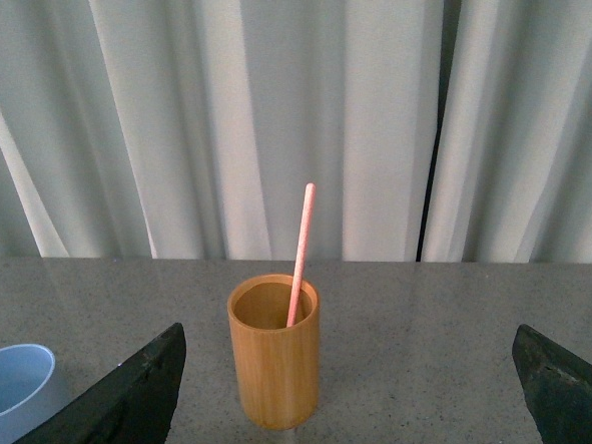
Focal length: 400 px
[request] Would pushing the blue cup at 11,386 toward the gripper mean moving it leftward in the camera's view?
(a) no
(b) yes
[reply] (a)
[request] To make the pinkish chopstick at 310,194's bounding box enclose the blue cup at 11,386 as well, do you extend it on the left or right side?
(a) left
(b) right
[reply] (a)
